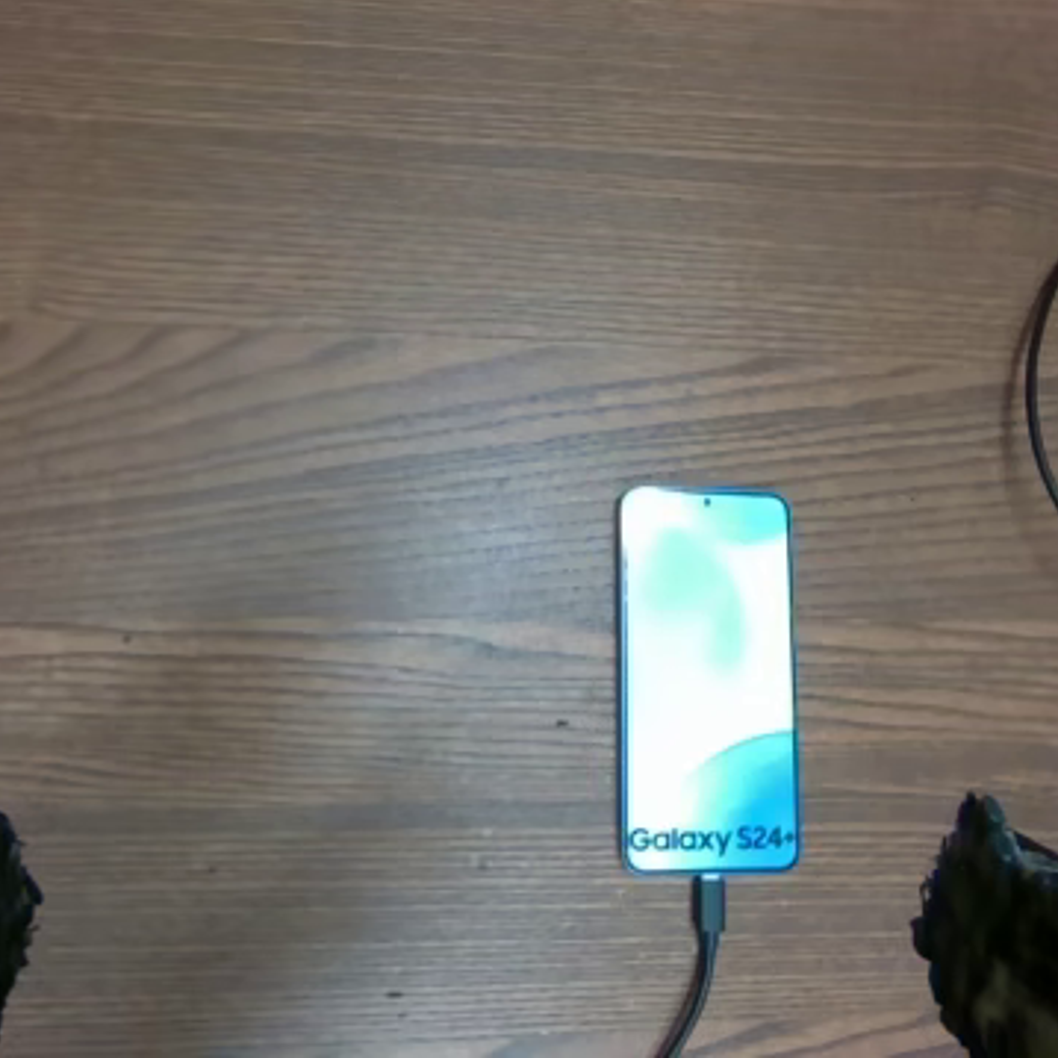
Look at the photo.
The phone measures 7.5 centimeters across.
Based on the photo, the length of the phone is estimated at 15.8 centimeters.
